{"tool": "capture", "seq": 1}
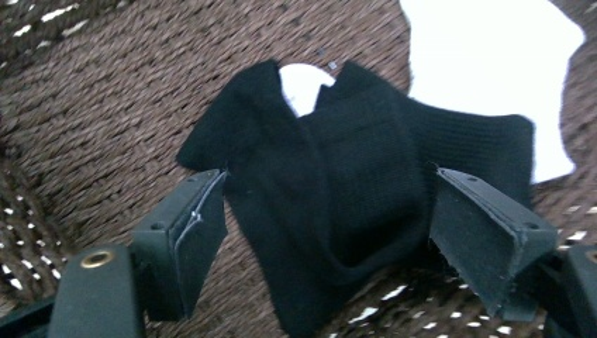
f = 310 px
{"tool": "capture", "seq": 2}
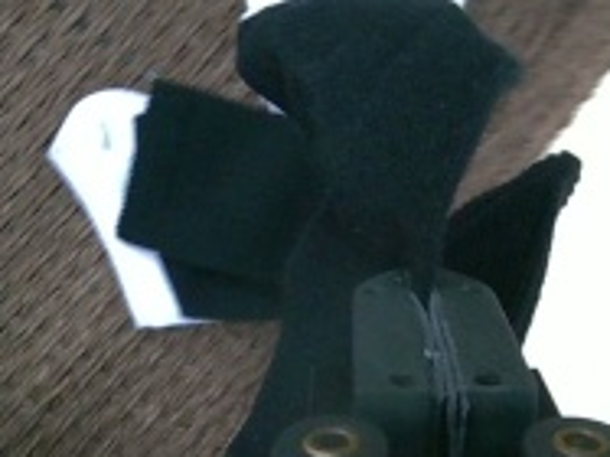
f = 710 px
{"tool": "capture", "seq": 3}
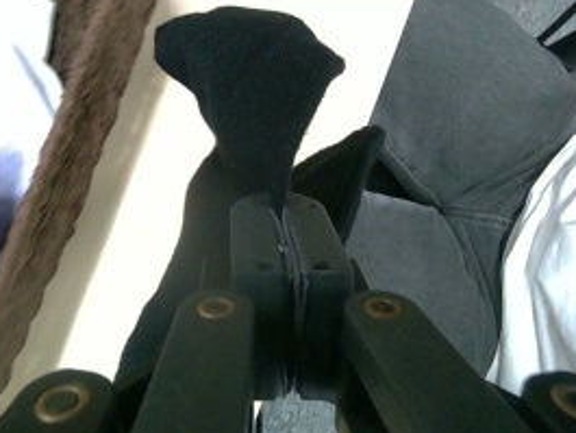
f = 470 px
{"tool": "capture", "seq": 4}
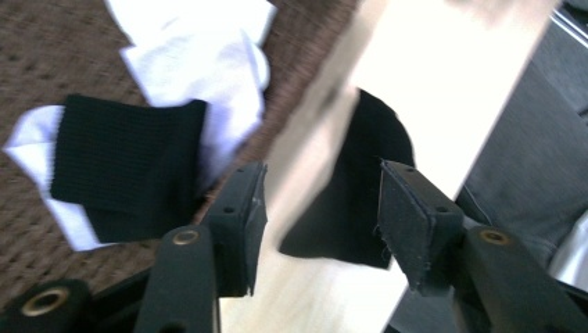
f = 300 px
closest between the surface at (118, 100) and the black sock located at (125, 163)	black sock located at (125, 163)
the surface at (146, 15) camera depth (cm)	22.9
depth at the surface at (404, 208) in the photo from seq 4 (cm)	8.4
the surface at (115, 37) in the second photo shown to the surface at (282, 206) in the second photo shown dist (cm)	11.3
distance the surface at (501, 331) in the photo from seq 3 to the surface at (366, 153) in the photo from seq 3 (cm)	39.1
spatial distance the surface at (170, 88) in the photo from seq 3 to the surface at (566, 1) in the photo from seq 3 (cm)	129.0
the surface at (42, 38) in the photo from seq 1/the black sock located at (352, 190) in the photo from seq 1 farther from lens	surface at (42, 38) in the photo from seq 1
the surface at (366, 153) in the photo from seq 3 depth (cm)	15.8
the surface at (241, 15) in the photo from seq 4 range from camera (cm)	23.6
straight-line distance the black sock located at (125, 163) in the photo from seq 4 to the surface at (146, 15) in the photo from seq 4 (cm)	11.8
